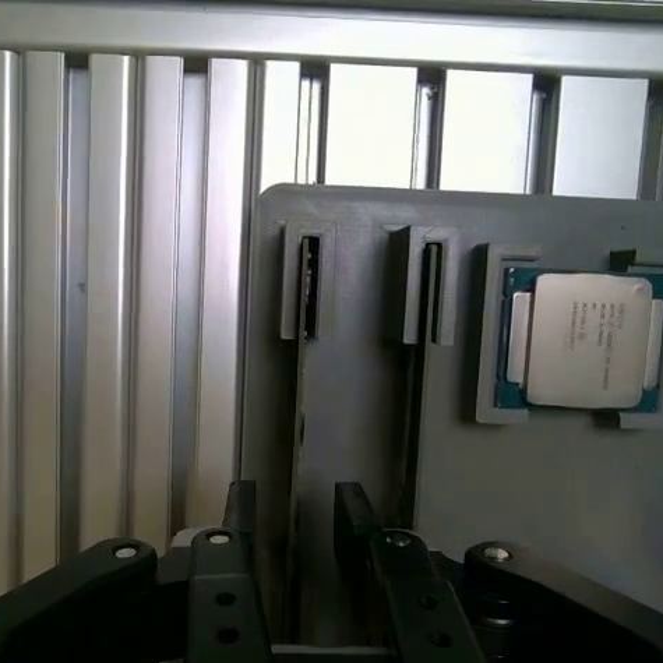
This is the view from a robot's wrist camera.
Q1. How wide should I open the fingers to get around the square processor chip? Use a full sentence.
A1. The square processor chip is roughly 50 mm across.

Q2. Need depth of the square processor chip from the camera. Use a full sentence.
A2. The square processor chip lies at roughly 171 mm from the camera.

